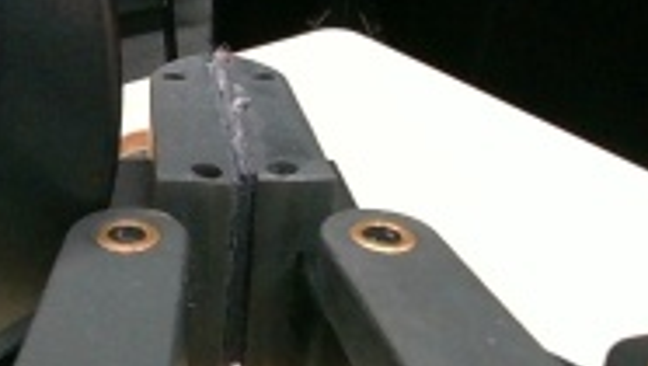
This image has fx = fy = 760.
depth of the spot at 402,315 = 0.067 m.
the spot at 458,183 depth estimate = 0.490 m.
depth reading for the spot at 541,231 = 0.458 m.
depth reading for the spot at 120,238 = 0.074 m.
the spot at 534,249 camera distance = 0.445 m.
depth reading for the spot at 503,1 = 1.319 m.
the spot at 252,5 camera range = 1.560 m.
the spot at 402,315–the spot at 541,231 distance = 0.407 m.
